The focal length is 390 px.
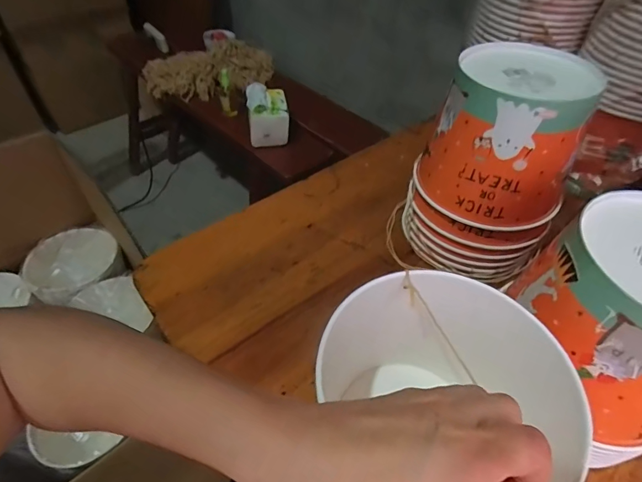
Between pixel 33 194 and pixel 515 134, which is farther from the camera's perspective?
pixel 33 194

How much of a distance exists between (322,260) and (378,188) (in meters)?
0.156

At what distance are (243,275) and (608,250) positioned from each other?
34.4cm

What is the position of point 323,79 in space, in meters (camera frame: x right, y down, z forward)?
(0.009, -0.576, 1.392)

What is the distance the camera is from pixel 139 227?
1454 mm

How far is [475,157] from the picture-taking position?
1.240 ft

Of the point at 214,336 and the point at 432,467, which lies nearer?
the point at 432,467

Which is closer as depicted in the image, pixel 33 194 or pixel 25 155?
pixel 25 155

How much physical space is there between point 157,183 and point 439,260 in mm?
1326

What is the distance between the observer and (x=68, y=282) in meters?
0.718

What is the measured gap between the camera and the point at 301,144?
3.264 feet

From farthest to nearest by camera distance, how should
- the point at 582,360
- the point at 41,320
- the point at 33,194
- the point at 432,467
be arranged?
the point at 33,194, the point at 582,360, the point at 41,320, the point at 432,467

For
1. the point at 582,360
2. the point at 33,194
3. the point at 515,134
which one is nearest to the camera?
the point at 582,360

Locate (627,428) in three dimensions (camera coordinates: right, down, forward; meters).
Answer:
(0.224, 0.137, 0.285)

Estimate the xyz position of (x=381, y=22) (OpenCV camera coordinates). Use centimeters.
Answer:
(16.8, -60.5, 108.3)

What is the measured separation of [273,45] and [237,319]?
55.41 inches

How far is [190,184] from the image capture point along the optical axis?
5.233ft

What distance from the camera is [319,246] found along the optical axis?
1.628 ft

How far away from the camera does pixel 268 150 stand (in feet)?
3.223

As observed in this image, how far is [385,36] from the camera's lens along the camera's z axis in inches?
43.22

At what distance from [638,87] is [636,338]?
1.192ft

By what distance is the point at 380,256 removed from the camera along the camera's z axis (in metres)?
0.487

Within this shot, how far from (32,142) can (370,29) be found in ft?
2.920
